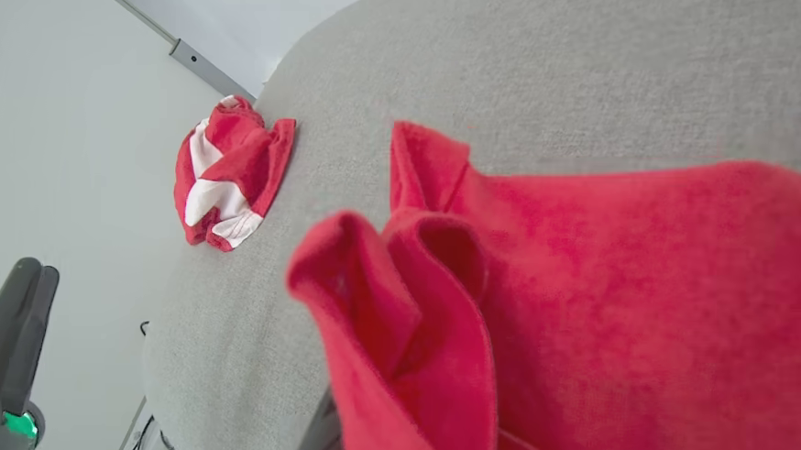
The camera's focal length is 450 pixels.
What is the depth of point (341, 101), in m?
0.362
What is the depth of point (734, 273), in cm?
12.4
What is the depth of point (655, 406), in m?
0.123
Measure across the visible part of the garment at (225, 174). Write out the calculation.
True size ≈ 13.5 cm
Opposite edges: (196, 243), (254, 110)
Size in pixels = √((254 - 196)² + (243 - 110)²) = 145 px
